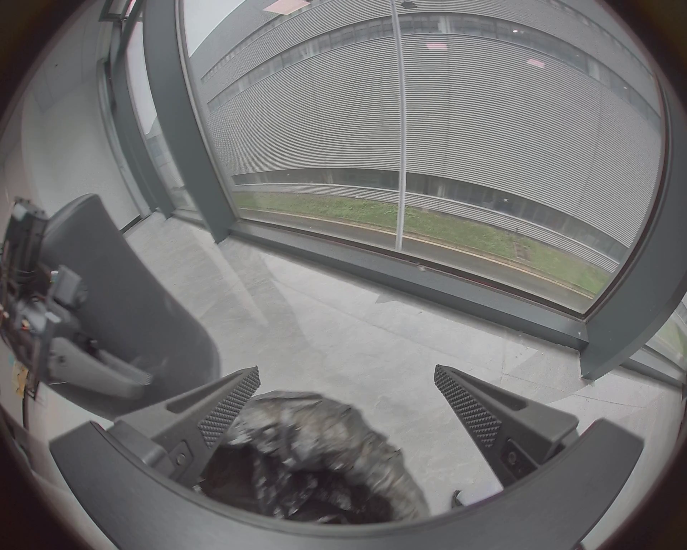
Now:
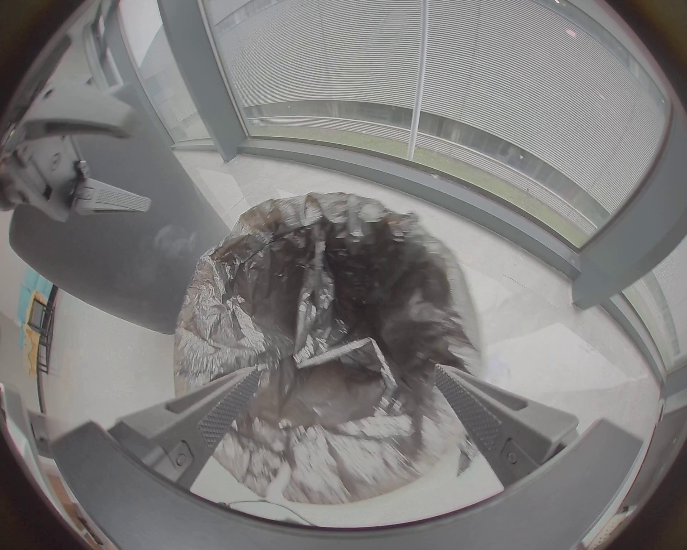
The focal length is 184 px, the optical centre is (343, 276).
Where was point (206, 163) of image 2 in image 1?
[200, 240]
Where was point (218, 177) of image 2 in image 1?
[207, 260]
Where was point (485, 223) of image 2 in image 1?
[479, 314]
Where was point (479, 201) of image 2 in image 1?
[471, 292]
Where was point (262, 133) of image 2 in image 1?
[251, 217]
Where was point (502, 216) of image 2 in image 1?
[499, 304]
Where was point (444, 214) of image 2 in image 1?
[434, 311]
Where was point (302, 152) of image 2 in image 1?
[286, 242]
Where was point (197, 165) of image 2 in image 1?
[191, 241]
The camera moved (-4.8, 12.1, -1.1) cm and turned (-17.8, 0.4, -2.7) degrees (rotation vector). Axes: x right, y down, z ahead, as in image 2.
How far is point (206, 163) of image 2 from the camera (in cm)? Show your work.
Same point in image 1: (200, 240)
Lens distortion: too large to triangulate
Depth ≈ 73.6 cm
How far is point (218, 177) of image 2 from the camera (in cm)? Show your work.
Same point in image 1: (207, 260)
Lens distortion: too large to triangulate
Depth ≈ 63.3 cm
